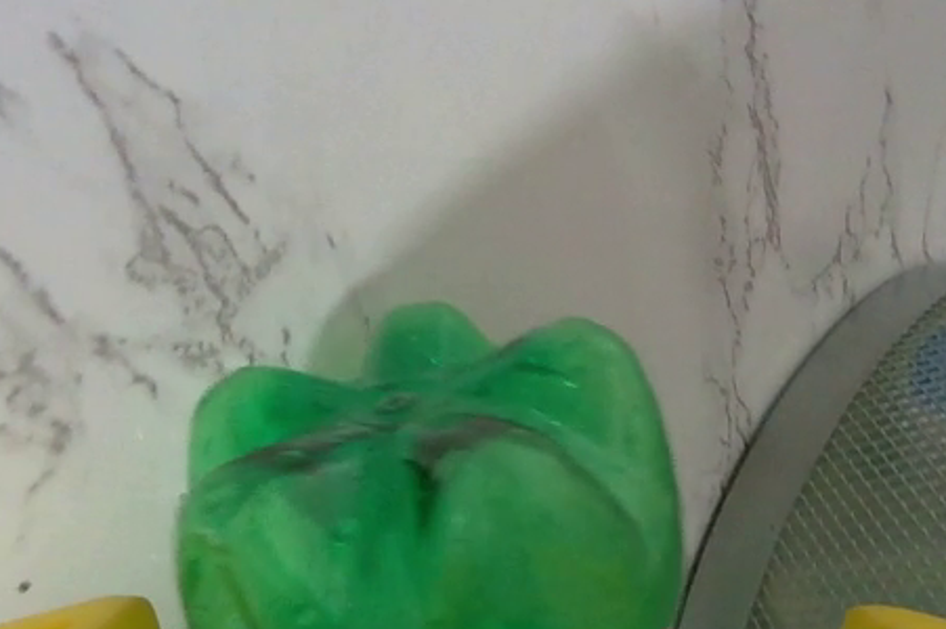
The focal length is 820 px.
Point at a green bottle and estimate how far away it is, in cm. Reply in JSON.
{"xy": [431, 548], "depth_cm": 7.7}
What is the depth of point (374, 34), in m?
0.118
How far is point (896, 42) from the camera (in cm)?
19.9
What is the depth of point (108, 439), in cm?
10.8
